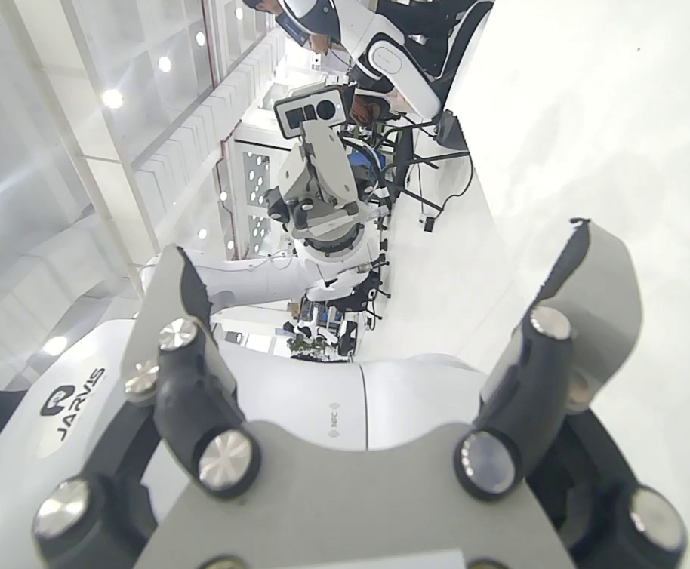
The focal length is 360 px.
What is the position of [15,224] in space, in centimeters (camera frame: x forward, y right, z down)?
(360.5, -332.9, -64.7)

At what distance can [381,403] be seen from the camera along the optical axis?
1.502ft

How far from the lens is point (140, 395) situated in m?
0.083

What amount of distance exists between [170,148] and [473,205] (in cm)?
405.9

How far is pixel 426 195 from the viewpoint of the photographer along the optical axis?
10.701 ft

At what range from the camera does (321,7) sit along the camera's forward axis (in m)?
1.278

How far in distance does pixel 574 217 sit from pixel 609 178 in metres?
0.037

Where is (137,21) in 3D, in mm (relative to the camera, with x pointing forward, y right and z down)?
(3667, -2424, -3101)

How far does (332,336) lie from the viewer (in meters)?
4.706

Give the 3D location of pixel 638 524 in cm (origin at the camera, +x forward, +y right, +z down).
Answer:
(6.1, 5.0, 4.0)

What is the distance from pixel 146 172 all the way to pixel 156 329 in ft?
16.233

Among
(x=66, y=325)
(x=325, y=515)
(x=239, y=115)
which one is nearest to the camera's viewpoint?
(x=325, y=515)

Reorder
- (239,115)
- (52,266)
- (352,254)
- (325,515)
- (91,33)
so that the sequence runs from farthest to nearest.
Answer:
(239,115) → (52,266) → (91,33) → (352,254) → (325,515)

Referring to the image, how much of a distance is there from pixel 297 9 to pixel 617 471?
66.38 inches

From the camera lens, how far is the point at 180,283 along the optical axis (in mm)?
105

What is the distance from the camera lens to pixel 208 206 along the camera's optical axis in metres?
5.729

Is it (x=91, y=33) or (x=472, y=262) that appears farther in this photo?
(x=91, y=33)

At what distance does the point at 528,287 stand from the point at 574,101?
15.9cm

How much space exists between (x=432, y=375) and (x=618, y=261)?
1.399 feet

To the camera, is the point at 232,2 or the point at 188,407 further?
the point at 232,2

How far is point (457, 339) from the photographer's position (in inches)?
86.92

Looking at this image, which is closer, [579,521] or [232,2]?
[579,521]

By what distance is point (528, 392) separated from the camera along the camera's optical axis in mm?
65
